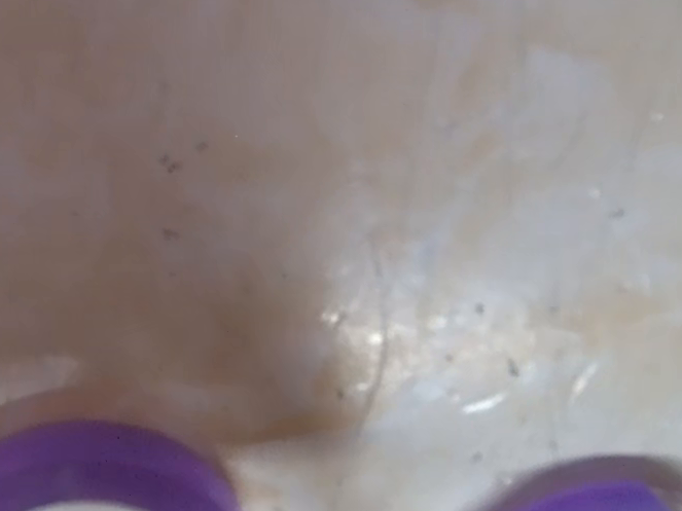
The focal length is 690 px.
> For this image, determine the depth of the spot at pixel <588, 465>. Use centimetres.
about 12.1 centimetres
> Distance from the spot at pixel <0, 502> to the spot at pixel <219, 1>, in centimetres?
about 6.9 centimetres
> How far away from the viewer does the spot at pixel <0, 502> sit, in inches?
about 3.5 inches
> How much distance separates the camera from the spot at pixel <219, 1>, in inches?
about 2.9 inches
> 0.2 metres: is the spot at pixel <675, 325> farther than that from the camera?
no
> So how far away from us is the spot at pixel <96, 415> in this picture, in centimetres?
about 9.1 centimetres
